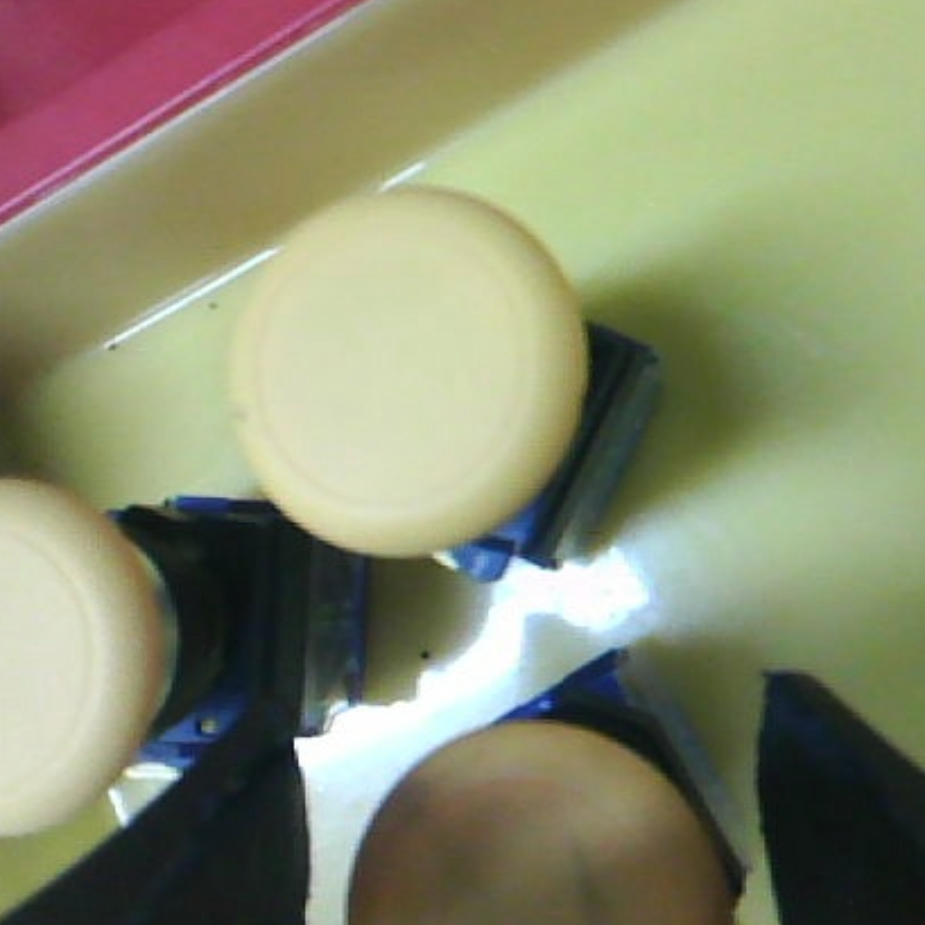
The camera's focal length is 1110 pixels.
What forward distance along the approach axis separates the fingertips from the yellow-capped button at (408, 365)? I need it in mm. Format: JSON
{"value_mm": 10}
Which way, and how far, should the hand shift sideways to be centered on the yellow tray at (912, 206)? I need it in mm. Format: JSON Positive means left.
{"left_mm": -58}
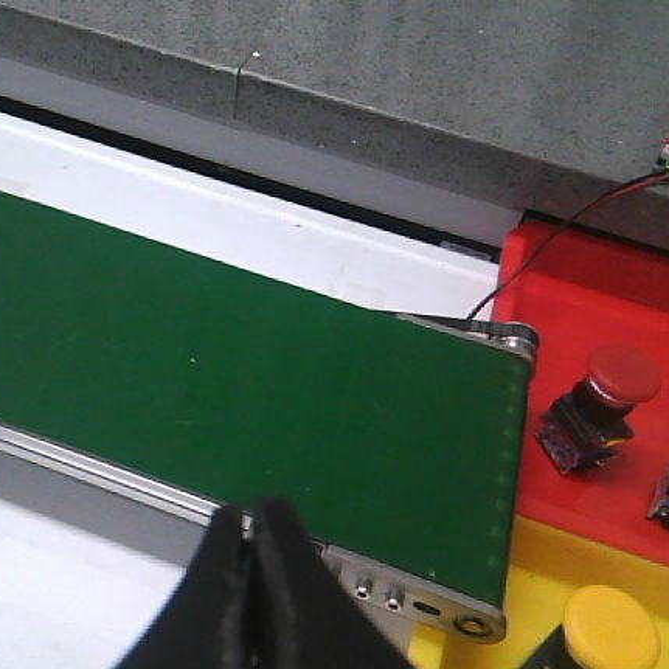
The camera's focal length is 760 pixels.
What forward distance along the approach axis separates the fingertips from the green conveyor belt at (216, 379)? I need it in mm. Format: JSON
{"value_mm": 255}
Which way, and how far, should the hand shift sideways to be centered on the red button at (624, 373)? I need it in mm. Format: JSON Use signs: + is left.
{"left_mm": -193}
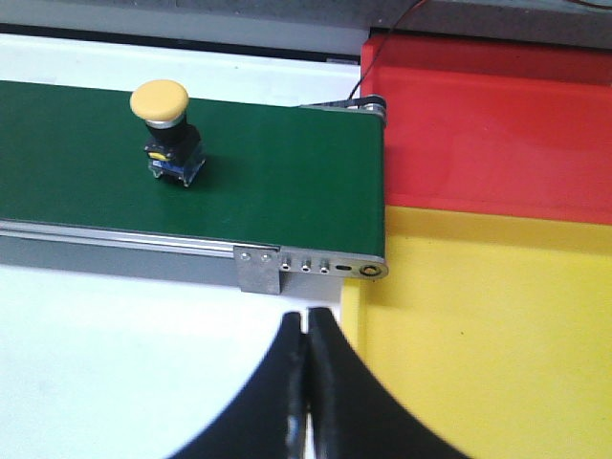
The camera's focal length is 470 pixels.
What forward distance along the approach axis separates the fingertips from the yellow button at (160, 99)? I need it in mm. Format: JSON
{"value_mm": 219}
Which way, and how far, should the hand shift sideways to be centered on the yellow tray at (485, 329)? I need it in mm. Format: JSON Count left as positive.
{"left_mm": -141}
